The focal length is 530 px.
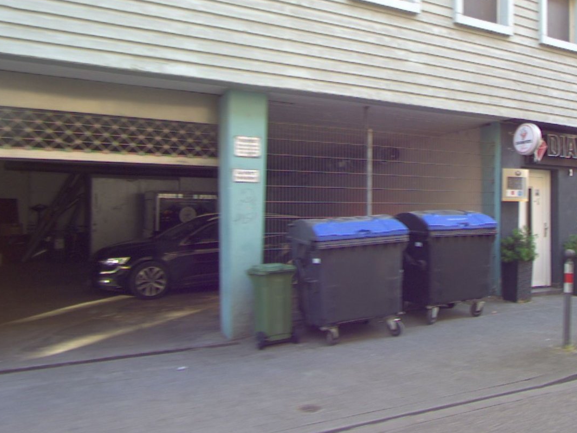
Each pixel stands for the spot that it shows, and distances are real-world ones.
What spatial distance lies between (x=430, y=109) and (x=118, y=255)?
5926mm

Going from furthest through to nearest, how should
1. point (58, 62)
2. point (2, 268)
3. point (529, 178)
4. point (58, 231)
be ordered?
1. point (58, 231)
2. point (2, 268)
3. point (529, 178)
4. point (58, 62)

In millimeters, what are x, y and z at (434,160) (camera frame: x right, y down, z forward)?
(2930, -1073, 10409)

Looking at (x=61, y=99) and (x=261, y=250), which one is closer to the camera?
(x=61, y=99)

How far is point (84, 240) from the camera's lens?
54.2 feet

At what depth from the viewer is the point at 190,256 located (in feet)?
34.0

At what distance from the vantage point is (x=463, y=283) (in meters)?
7.21

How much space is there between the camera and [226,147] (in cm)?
671

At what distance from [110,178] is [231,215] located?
409 inches

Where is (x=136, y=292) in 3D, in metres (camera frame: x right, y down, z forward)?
(-2.67, 1.31, 10.03)

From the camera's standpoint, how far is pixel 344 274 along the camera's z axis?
6230 millimetres

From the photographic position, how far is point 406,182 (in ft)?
36.9

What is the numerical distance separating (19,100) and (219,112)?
220 cm

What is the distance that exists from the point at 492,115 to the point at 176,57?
5207 mm

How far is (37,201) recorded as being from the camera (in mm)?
16828

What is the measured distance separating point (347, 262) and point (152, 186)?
11378 mm

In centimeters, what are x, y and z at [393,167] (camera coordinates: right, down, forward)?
(236, -105, 1175)

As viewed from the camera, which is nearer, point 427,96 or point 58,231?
point 427,96

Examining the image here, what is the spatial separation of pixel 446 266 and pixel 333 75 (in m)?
2.87

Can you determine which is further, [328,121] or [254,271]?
[328,121]

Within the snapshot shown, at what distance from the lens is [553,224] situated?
9357 mm

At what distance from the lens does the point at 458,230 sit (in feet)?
23.0

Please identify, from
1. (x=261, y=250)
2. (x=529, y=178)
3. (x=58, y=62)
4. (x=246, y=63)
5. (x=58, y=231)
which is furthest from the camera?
(x=58, y=231)
